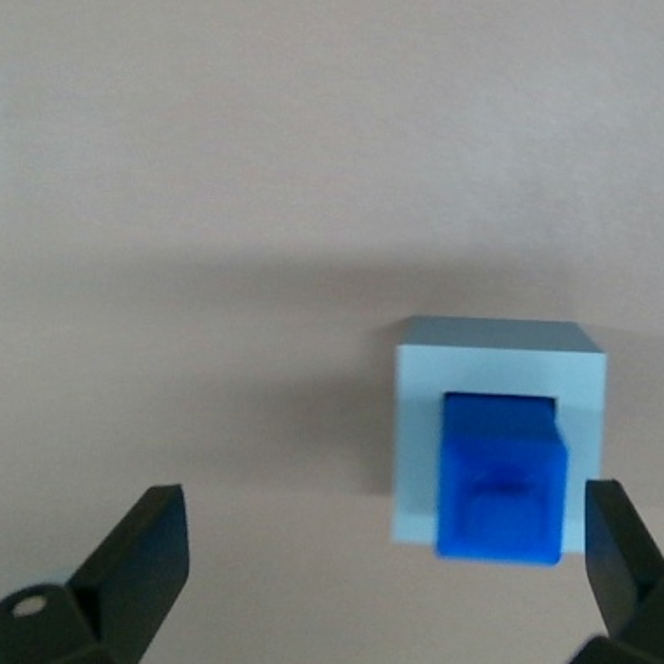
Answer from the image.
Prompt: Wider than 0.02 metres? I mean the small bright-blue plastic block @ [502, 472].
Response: Yes

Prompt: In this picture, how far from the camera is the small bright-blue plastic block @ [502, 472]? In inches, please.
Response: 9.8 inches

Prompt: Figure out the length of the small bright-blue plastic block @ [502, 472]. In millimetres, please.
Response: 67 millimetres

